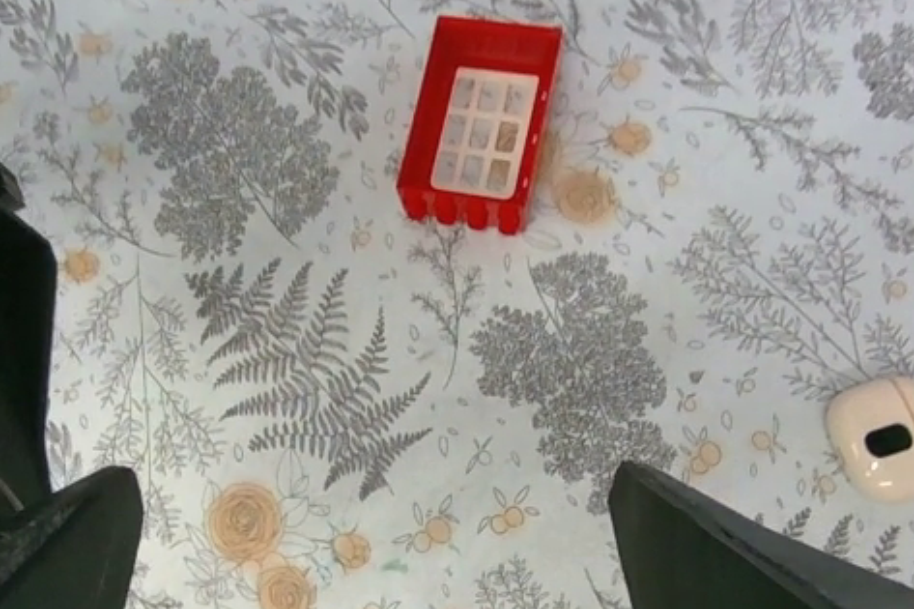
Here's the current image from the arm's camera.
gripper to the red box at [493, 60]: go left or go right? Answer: right
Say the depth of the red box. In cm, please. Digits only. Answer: 44.0
